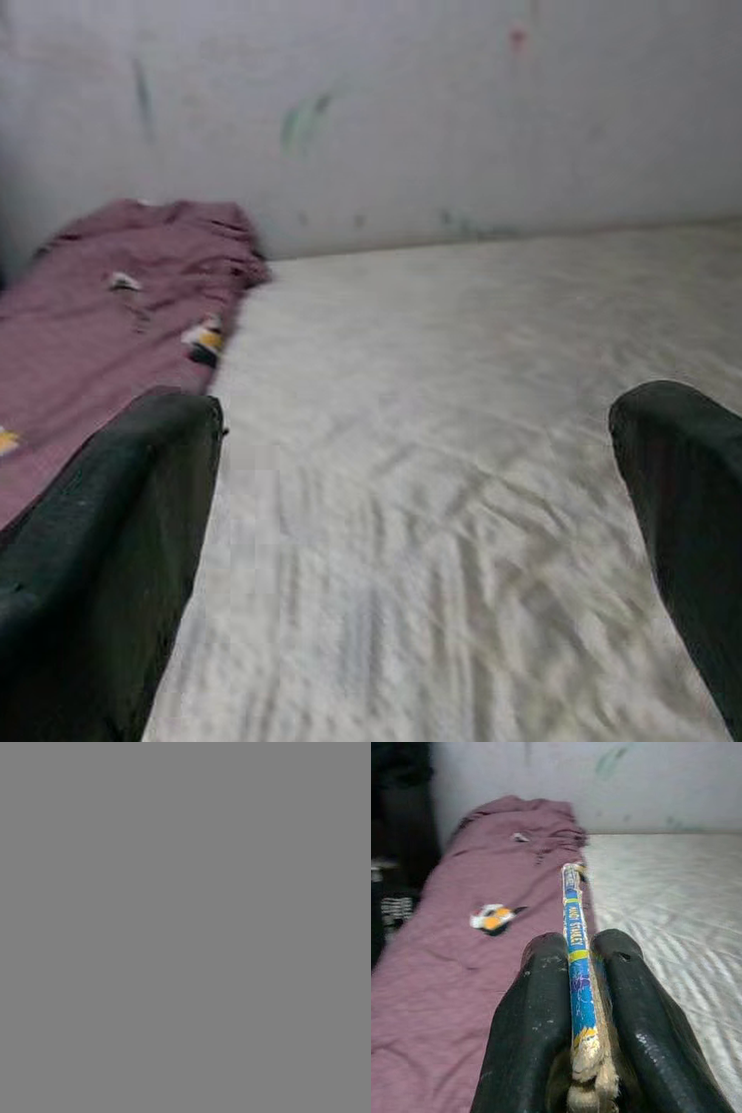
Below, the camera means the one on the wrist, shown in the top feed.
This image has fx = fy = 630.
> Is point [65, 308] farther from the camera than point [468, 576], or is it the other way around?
Point [65, 308] is farther.
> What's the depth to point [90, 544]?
It's about 6.1 centimeters away.
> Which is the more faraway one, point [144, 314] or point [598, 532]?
Point [144, 314] is deeper.
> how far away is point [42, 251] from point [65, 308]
approx 28.3 centimeters
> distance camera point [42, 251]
Its depth is about 122.4 centimeters.
